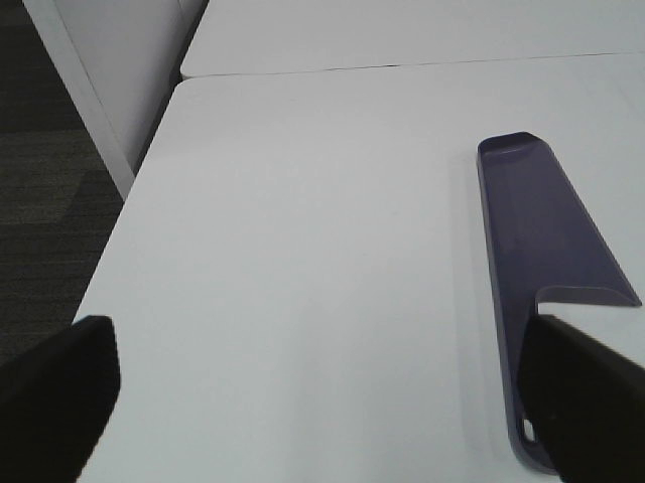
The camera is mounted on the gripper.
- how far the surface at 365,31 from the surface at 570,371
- 70.1 centimetres.
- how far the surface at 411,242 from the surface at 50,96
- 198.3 centimetres.
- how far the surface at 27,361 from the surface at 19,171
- 189.6 centimetres.
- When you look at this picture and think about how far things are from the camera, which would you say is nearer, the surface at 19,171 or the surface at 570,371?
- The surface at 570,371.
